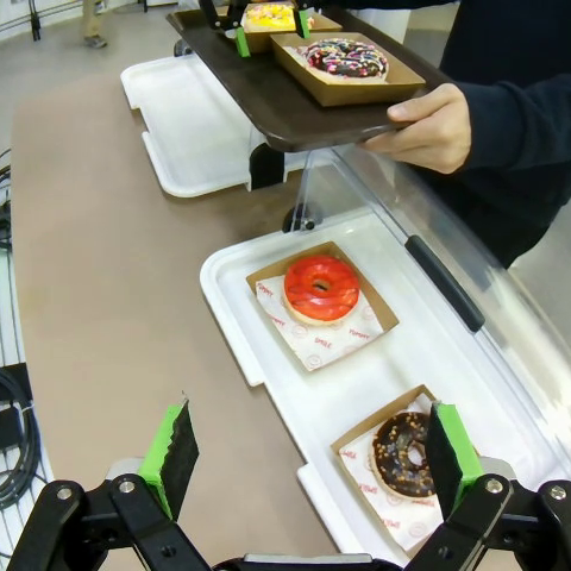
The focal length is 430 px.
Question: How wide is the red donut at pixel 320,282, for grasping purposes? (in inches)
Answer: approx. 3.5 inches

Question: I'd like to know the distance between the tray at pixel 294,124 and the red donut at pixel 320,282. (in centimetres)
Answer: approx. 19.8 centimetres

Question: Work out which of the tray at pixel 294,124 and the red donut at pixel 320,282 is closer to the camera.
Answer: the tray

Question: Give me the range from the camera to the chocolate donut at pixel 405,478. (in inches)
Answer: approx. 15.4 inches

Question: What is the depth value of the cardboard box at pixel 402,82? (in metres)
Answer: approx. 0.411 metres

